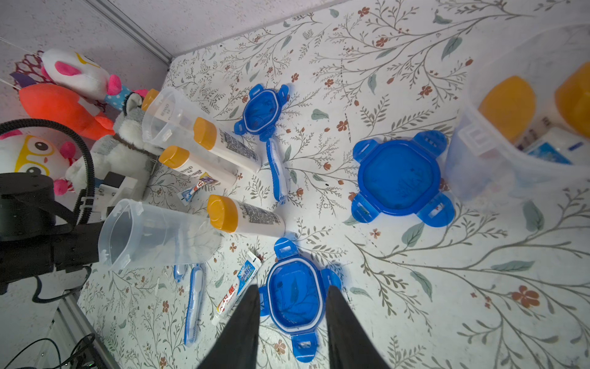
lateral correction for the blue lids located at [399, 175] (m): 0.126 right
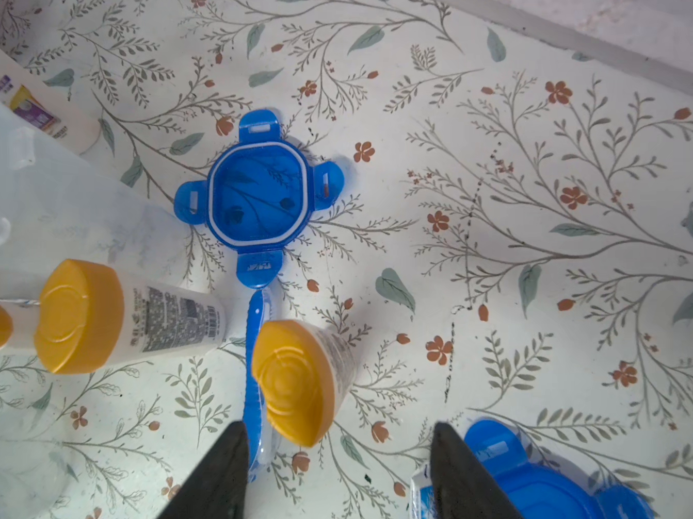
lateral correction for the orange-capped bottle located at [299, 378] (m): 0.014 left
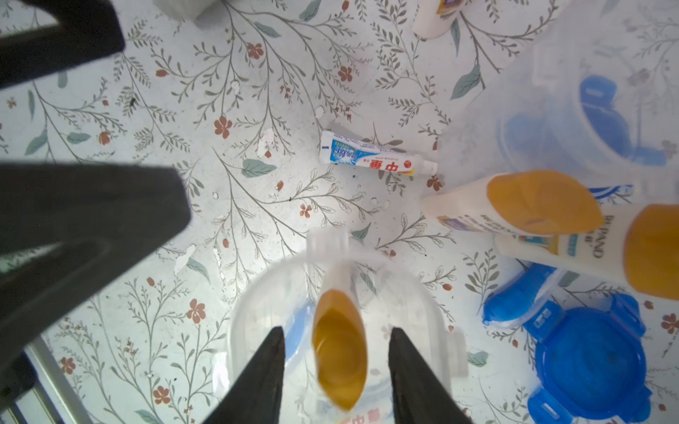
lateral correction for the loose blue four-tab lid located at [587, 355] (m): 0.221 right
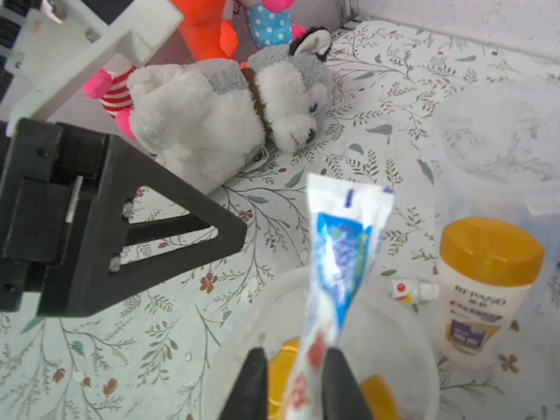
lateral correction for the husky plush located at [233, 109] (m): 0.069 left
